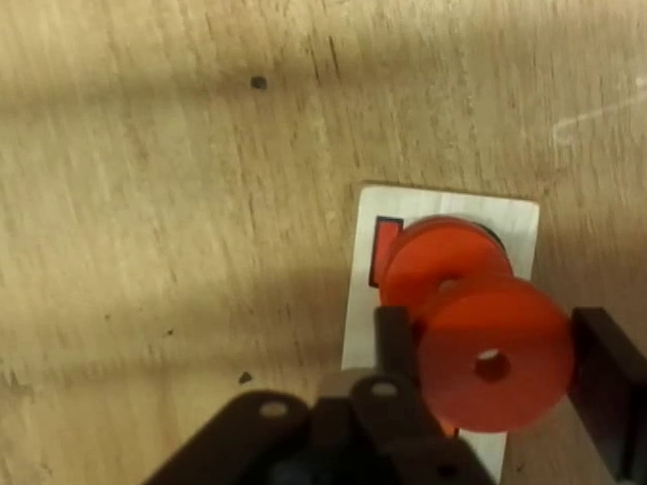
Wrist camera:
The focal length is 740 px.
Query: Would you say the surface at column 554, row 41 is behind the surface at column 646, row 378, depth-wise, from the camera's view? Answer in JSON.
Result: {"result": true}
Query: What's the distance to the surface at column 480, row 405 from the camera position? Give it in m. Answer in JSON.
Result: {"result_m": 0.165}
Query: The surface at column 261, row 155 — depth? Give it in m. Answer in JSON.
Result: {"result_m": 0.228}
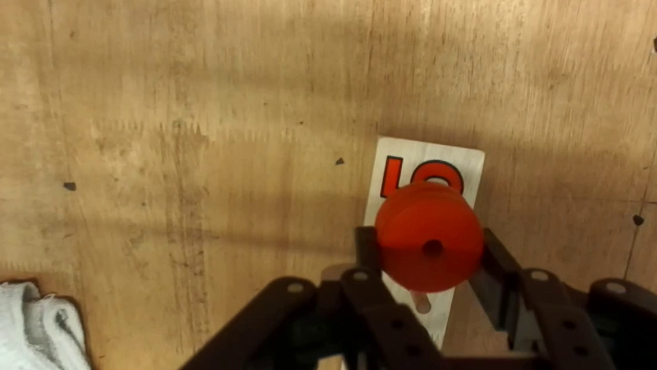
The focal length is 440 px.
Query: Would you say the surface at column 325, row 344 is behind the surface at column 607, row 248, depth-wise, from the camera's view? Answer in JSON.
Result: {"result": false}
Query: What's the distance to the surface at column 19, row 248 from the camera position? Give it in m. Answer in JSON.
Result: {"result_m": 0.247}
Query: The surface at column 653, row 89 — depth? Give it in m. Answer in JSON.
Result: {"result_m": 0.212}
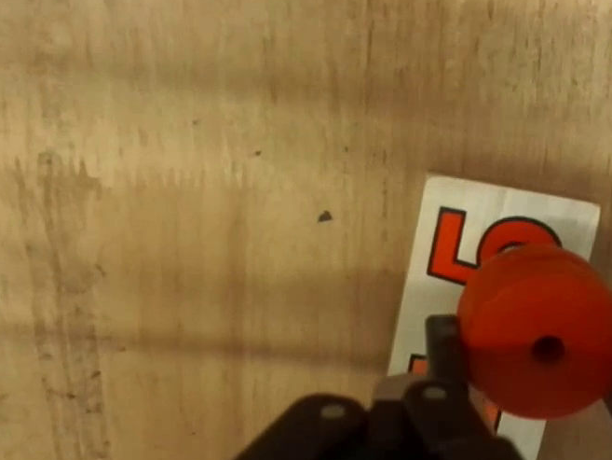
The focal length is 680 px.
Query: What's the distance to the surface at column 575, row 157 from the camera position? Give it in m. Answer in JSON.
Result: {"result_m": 0.202}
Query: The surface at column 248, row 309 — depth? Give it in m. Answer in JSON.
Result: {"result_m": 0.224}
